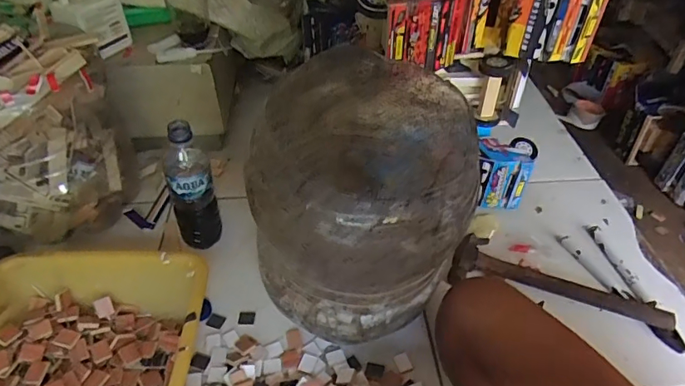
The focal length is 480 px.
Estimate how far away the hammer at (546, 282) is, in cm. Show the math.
Edges: (450, 266), (675, 315)
Actual size across the line of sight ~ 34.1 cm
Size in pixels = sqrt((675 - 450)**2 + (315 - 266)**2) = 230 px
Distance = focal length * actual size / size in pixels = 480 * 34.1 / 230 = 71.2 cm
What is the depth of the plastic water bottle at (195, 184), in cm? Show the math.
Edges: (177, 119), (203, 249)
Actual size across the line of sight ~ 19.4 cm
Size in pixels = sqrt((203 - 177)**2 + (249 - 119)**2) = 133 px
Distance = focal length * actual size / size in pixels = 480 * 19.4 / 133 = 70.0 cm
